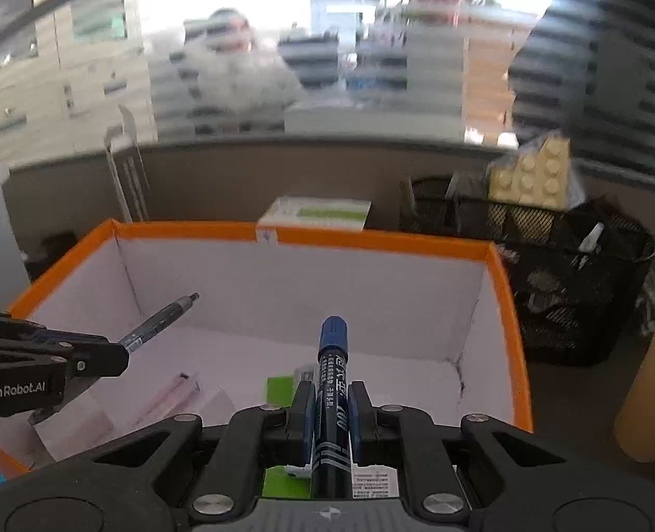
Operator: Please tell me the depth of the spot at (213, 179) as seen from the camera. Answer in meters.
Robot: 0.387 meters
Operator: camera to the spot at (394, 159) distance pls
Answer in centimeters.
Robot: 33.5 centimeters
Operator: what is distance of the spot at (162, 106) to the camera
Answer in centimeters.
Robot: 36.5 centimeters
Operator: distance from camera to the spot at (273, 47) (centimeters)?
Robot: 31.2 centimeters
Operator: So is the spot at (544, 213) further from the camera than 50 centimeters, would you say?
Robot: No
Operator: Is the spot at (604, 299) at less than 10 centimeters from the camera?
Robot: No
